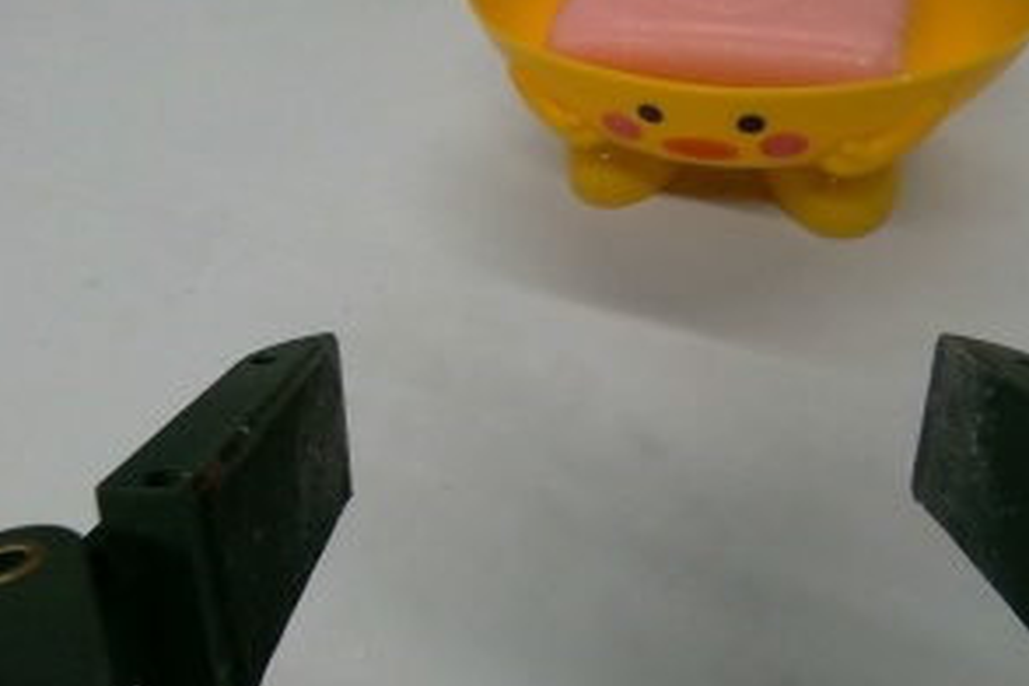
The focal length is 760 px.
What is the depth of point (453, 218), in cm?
22.0
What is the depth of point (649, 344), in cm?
18.9
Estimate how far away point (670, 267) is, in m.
0.20
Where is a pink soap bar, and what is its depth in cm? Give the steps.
Pixel: (712, 8)
Edge pixels: (561, 8), (908, 8)
Apparent span = 908 − 561 = 347 px
Physical span ≈ 7.4 cm
Depth = focal length × physical span ÷ apparent span = 760 × 7.4 ÷ 347 = 16.2 cm
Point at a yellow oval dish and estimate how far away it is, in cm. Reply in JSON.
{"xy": [841, 131], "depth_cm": 15.3}
